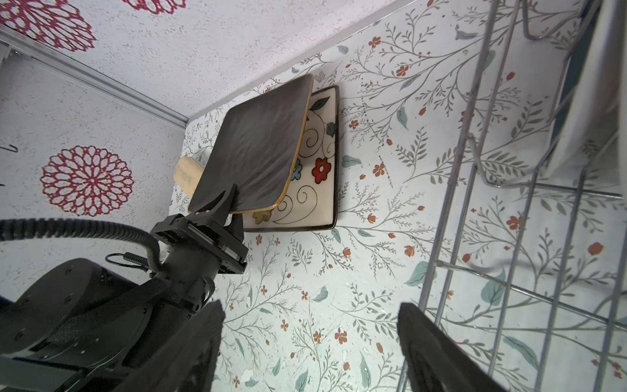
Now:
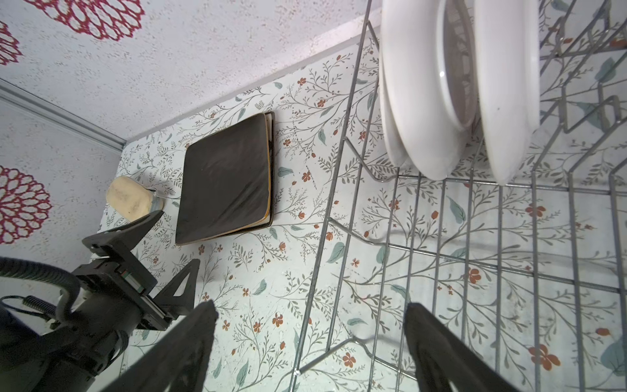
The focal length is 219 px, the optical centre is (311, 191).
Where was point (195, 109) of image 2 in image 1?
[249, 83]
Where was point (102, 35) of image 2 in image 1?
[157, 9]
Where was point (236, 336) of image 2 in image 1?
[295, 340]
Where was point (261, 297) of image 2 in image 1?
[321, 305]
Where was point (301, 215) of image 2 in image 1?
[371, 218]
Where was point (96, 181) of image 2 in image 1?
[166, 158]
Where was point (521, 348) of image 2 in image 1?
out of view
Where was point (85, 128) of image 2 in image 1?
[154, 108]
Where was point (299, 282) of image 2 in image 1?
[367, 300]
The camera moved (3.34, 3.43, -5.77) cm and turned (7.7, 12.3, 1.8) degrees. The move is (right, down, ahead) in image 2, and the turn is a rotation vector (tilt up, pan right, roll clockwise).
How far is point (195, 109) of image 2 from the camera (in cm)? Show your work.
Same point in image 1: (249, 83)
Lens distortion: small, but non-square pixels can throw off triangulation
Estimated depth ≈ 57.4 cm
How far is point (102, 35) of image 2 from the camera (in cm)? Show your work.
Same point in image 1: (157, 9)
Lens distortion: small, but non-square pixels can throw off triangulation
Estimated depth ≈ 42.8 cm
